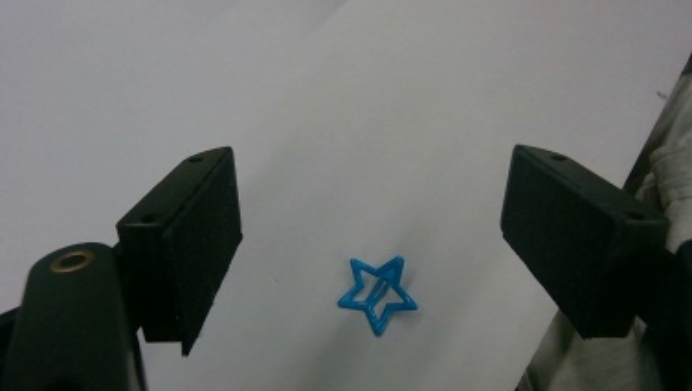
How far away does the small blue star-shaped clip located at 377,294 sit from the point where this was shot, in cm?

approximately 16.4 cm

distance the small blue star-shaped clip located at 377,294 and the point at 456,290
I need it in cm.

approximately 3.3 cm

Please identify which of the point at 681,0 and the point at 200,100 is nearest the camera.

the point at 200,100

